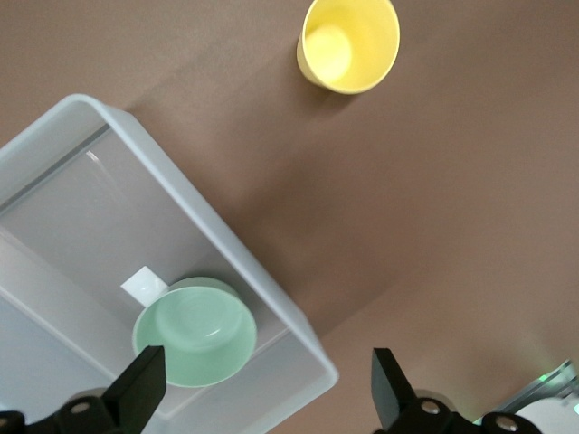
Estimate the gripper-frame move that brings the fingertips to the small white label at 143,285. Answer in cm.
Left 15.0 cm, down 2.6 cm, forward 21.0 cm.
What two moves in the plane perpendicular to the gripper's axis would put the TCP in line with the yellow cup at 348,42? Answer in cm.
Right 6.5 cm, up 21.9 cm.
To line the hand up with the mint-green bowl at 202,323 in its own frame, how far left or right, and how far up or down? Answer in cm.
Left 9.4 cm, down 7.6 cm.
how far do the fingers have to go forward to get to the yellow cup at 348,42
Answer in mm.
~193 mm.
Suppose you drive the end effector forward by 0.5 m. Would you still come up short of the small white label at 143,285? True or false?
False.
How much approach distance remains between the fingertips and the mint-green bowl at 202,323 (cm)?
~23.2 cm.
